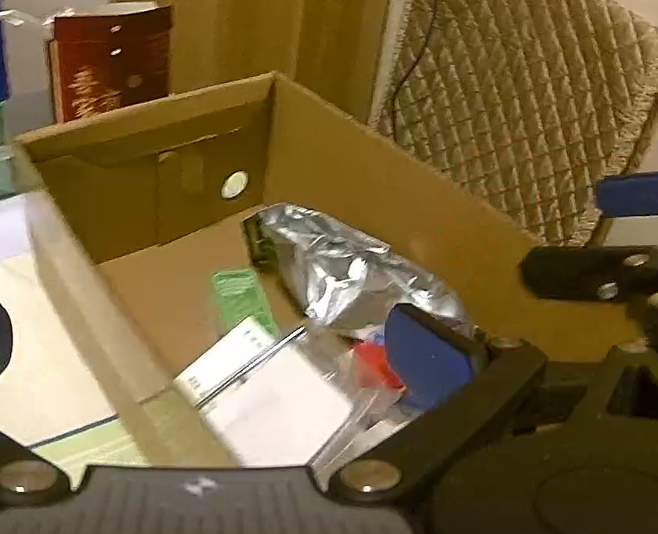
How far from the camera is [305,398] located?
9.32 inches

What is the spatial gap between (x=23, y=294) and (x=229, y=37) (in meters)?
0.510

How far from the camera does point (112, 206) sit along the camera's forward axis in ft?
1.315

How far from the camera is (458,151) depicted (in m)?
0.844

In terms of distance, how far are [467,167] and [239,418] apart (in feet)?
2.213

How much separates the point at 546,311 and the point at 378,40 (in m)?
0.755

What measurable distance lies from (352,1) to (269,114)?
532mm

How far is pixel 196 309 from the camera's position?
0.412 m

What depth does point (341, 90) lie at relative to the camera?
96.9 cm

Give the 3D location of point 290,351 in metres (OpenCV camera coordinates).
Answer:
(-0.016, 0.037, 0.252)

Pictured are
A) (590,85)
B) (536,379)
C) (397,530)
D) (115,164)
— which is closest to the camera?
(397,530)

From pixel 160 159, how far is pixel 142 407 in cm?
20.2

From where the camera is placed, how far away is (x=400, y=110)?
2.952ft

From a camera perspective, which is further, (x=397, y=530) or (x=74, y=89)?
(x=74, y=89)

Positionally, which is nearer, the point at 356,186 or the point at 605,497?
the point at 605,497

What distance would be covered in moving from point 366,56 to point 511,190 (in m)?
0.362

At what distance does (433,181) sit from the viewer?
0.353 meters

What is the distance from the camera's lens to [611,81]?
62.7 cm

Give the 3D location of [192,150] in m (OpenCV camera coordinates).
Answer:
(-0.101, -0.086, 0.416)

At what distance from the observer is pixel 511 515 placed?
0.060m

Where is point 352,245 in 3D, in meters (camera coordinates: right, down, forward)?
(0.015, -0.014, 0.377)

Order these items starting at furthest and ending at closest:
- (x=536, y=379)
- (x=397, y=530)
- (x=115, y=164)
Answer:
(x=115, y=164)
(x=536, y=379)
(x=397, y=530)

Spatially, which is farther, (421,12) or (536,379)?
(421,12)
